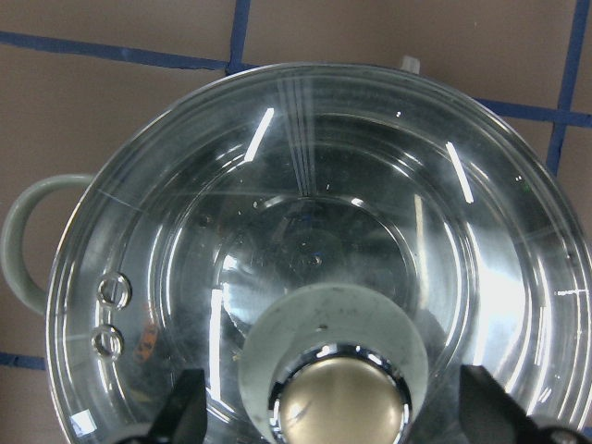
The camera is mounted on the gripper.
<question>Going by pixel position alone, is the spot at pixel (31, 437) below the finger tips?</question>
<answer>Yes.</answer>
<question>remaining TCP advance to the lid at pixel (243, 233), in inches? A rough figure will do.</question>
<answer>4 in.</answer>
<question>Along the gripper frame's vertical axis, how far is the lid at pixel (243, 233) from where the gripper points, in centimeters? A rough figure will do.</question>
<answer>Up 4 cm.</answer>
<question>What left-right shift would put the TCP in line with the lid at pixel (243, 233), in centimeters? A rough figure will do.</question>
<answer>Left 5 cm.</answer>
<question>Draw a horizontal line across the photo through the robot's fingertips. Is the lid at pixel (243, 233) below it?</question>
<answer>No.</answer>
